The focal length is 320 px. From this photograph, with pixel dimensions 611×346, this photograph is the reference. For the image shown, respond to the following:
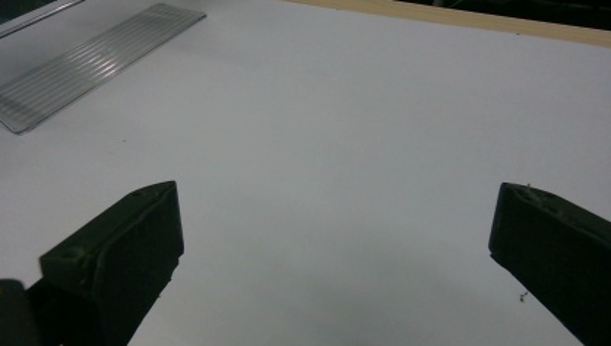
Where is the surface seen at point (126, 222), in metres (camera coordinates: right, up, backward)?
(-0.036, -0.010, -0.065)

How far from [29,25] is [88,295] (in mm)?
533

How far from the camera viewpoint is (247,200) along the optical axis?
21.5 cm

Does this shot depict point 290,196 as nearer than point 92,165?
Yes

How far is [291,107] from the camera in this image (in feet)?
0.901

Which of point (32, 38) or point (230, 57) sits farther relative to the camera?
point (32, 38)

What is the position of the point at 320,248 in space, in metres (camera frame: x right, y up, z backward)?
(0.009, -0.045, -0.189)

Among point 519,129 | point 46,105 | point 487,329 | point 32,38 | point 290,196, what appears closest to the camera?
point 487,329

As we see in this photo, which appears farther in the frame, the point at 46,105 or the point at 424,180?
the point at 46,105

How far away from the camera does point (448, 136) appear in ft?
0.785

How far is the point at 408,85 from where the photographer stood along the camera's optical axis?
0.926 feet

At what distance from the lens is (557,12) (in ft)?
5.060

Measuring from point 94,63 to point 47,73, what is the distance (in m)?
0.047

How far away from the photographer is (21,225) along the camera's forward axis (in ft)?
0.705

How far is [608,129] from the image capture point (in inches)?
9.12

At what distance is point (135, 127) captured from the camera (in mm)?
272

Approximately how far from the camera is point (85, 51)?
36.1cm

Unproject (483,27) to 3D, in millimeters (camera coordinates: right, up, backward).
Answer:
(214, 176, -379)

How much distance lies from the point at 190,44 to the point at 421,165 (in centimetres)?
28.9

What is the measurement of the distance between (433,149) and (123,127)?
0.255m

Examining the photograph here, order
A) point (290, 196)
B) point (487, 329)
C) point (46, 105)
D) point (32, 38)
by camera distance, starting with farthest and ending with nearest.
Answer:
point (32, 38), point (46, 105), point (290, 196), point (487, 329)

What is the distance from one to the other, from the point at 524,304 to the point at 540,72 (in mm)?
220

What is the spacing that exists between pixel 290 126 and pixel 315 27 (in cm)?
16.9
